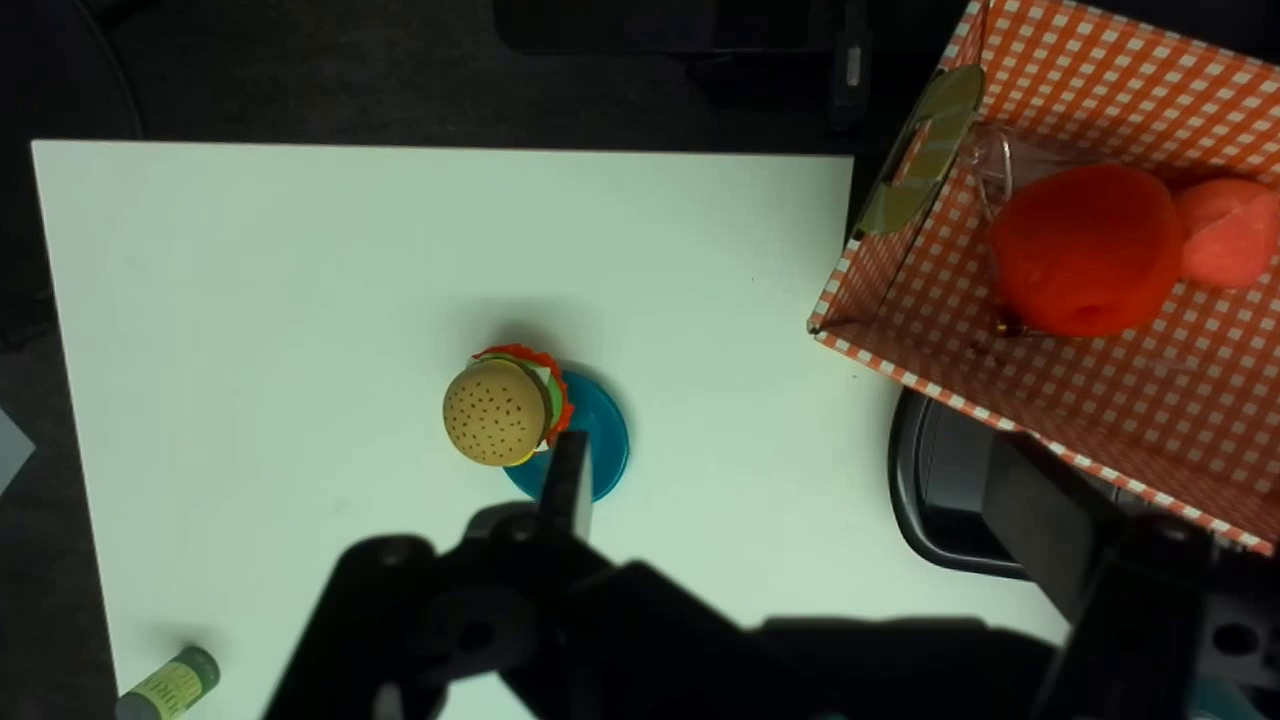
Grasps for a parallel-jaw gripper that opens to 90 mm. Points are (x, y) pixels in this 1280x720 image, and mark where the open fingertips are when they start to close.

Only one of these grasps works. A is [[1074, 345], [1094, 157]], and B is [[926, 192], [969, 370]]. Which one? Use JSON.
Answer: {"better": "A", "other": "misses"}

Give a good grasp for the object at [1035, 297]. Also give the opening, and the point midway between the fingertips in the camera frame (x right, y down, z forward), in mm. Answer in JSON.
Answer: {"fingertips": [[1039, 168], [1119, 343]], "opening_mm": 90, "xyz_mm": [205, -51, 346]}

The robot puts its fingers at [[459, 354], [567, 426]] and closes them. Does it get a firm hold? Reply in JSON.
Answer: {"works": true}

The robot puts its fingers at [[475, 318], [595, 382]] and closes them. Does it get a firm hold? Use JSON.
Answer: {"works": false, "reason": "slips"}

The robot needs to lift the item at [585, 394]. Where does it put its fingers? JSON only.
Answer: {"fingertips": [[457, 366], [551, 450]]}

